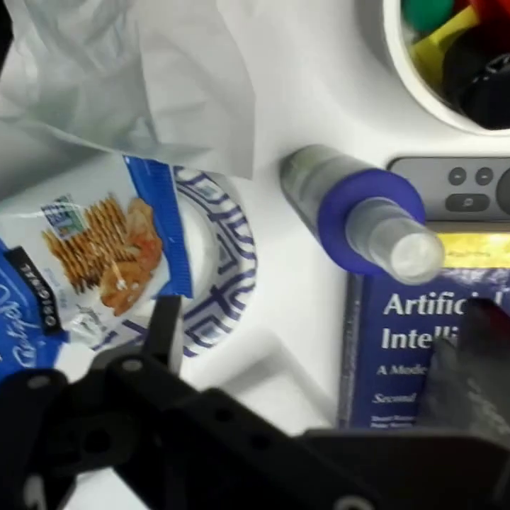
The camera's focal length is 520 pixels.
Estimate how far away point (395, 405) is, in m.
0.38
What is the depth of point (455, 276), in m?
0.35
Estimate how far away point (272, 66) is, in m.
0.35
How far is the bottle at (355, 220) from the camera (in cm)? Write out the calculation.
Physical size ≈ 4.8 cm
Edges: (323, 246), (408, 181)
Size in pixels = sqrt((408 - 323)^2 + (246 - 181)^2) = 107 px
Distance = focal length * physical size / size in pixels = 520 * 4.8 / 107 = 23.3 cm
